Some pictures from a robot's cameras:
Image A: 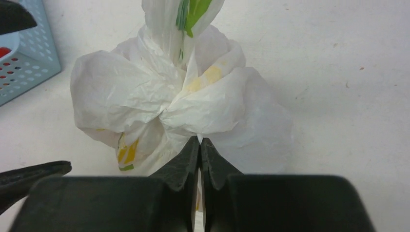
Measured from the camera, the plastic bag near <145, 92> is 134 mm away.
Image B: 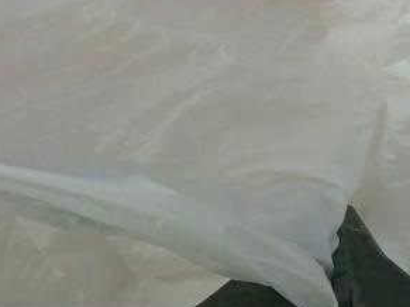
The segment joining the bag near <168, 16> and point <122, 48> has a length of 21 mm.
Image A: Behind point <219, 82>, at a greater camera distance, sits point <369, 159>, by 114 mm.
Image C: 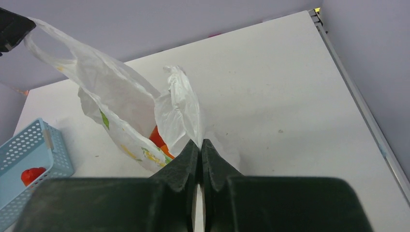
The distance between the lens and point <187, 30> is 696 mm.
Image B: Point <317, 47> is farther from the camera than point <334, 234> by 96 mm.
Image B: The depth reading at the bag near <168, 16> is 239 mm.
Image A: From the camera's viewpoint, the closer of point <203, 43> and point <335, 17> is point <203, 43>.
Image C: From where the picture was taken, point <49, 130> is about 639 mm away.
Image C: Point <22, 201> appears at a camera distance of 562 mm.
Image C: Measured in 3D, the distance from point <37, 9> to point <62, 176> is 479 mm.
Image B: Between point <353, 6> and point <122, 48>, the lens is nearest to point <353, 6>.
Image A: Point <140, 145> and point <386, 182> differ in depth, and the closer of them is point <140, 145>.
